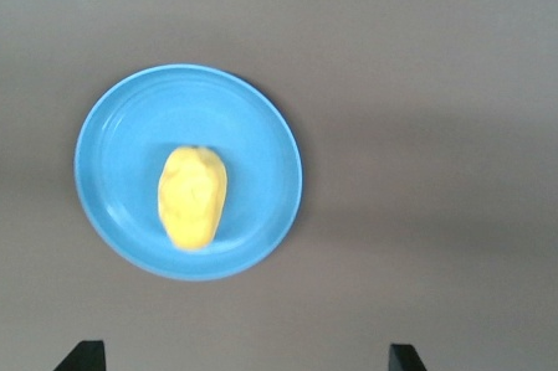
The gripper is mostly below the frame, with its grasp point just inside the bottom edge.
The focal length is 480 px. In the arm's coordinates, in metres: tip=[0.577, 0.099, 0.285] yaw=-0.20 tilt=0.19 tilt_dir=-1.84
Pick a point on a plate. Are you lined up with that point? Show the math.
Plate: at (256, 153)
Where the gripper would land: (271, 155)
Gap right in the picture ≈ -0.014 m
Gap up in the picture ≈ 0.002 m
Picture right, in the arm's axes = (cos(yaw), sin(yaw)) = (cos(-0.20), sin(-0.20)) = (0.980, -0.199)
Picture up, in the arm's axes = (-sin(yaw), cos(yaw)) = (0.199, 0.980)
Move = gap right * picture right + gap up * picture up = -0.014 * (0.980, -0.199) + 0.002 * (0.199, 0.980) = (-0.013, 0.005) m
Target = tip + move = (0.577, 0.099) + (-0.013, 0.005) = (0.564, 0.104) m
Distance to move = sqrt((-0.013)^2 + 0.005^2) = 0.014 m
Lined up (within 0.02 m)? 0.014 < 0.02, so yes
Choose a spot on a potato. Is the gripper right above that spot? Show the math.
Potato: at (192, 196)
Where the gripper would land: (271, 155)
Gap right in the picture ≈ -0.064 m
Gap up in the picture ≈ -0.023 m
Picture right, in the arm's axes = (cos(yaw), sin(yaw)) = (cos(-0.20), sin(-0.20)) = (0.980, -0.199)
Picture up, in the arm's axes = (-sin(yaw), cos(yaw)) = (0.199, 0.980)
Move = gap right * picture right + gap up * picture up = -0.064 * (0.980, -0.199) + (-0.023) * (0.199, 0.980) = (-0.067, -0.010) m
Target = tip + move = (0.577, 0.099) + (-0.067, -0.010) = (0.510, 0.089) m
Distance to move = sqrt((-0.067)^2 + (-0.010)^2) = 0.068 m
Lined up (within 0.02 m)? 0.068 >= 0.02, so no
